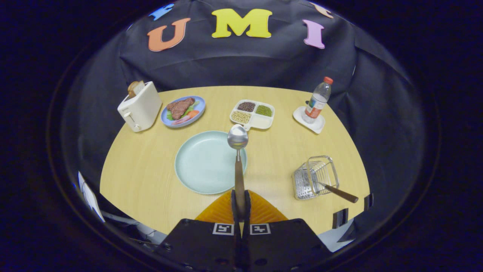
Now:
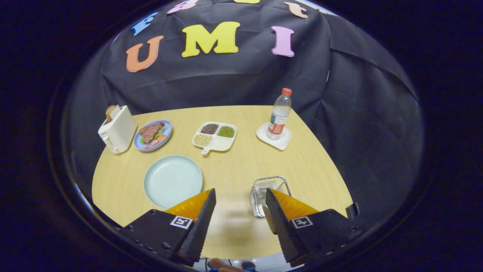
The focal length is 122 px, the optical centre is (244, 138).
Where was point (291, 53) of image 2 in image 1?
[322, 46]
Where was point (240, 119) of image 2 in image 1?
[276, 100]
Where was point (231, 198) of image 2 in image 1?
[274, 177]
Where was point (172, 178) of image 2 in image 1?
[209, 156]
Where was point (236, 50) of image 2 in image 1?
[269, 35]
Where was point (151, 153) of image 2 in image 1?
[182, 130]
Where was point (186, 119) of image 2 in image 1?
[218, 97]
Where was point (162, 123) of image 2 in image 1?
[192, 99]
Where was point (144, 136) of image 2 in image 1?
[173, 111]
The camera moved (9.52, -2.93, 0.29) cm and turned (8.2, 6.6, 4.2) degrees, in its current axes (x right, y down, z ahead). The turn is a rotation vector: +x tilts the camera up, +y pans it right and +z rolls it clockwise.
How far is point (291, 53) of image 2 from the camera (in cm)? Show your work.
Same point in image 1: (322, 46)
Lens distortion: too large to triangulate
Estimated depth ≈ 57.8 cm
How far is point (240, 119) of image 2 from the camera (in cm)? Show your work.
Same point in image 1: (276, 100)
Lens distortion: too large to triangulate
Estimated depth ≈ 60.0 cm
